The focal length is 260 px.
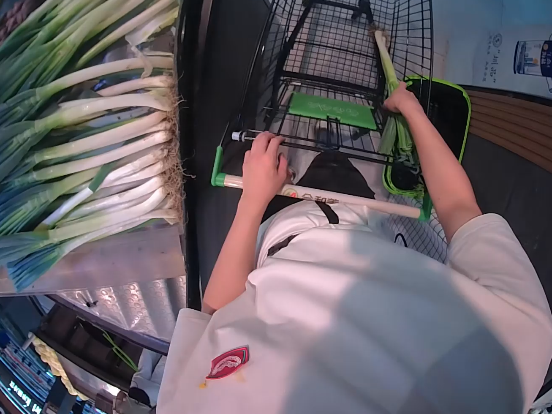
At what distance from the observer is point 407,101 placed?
47.6 centimetres

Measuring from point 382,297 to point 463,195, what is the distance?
0.278 meters

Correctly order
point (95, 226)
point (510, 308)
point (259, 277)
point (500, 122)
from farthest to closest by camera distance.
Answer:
point (500, 122) → point (95, 226) → point (259, 277) → point (510, 308)

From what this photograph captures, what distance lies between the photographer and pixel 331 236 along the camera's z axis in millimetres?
394

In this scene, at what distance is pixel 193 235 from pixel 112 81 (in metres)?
0.475

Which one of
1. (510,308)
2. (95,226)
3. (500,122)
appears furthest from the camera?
(500,122)

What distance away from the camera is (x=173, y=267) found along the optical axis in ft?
2.502

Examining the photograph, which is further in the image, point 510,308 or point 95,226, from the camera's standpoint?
point 95,226

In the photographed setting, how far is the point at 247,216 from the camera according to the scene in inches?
19.93

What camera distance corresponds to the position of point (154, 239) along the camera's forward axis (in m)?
0.692

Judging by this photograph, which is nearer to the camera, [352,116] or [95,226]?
[95,226]

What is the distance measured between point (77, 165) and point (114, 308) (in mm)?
550

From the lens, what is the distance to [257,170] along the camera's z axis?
522 millimetres

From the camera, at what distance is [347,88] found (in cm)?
93.5

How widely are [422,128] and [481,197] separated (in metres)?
0.624

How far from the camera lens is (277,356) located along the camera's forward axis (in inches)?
9.53

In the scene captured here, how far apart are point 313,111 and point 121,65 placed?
53.2cm

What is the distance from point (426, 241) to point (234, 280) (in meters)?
0.924

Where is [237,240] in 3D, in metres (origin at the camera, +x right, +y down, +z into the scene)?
(-0.076, 0.064, 0.498)

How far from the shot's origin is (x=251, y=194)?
0.517 metres

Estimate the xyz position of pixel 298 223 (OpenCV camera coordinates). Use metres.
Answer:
(0.042, 0.031, 0.489)

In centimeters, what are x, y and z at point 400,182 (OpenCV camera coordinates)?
(59.6, -12.0, 114.7)
